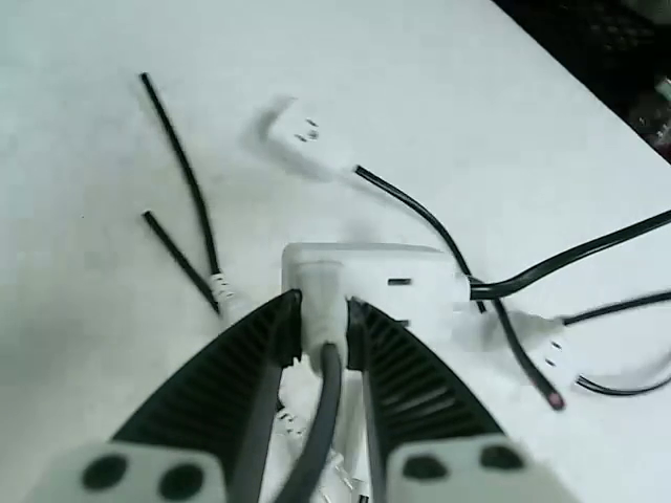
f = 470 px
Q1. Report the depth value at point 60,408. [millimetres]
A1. 230 millimetres.

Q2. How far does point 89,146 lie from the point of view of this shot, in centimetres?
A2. 27.3 centimetres.

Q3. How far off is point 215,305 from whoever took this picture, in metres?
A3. 0.264 metres.

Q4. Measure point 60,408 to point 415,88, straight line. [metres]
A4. 0.301 metres.

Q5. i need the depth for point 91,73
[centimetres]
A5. 28.7 centimetres.

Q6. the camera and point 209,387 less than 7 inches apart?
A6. Yes.

